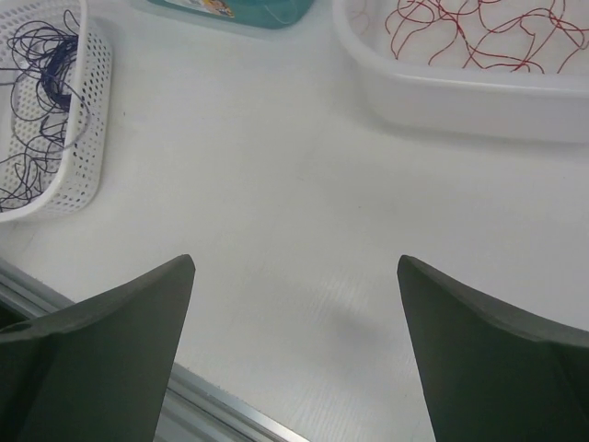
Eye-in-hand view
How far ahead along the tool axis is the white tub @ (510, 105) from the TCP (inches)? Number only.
8.2

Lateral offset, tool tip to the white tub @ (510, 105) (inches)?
right by 7.7

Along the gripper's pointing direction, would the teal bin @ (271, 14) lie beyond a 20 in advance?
Nope

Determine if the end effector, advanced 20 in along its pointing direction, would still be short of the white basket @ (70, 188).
Nope

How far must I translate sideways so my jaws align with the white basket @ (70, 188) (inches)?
left by 11.3

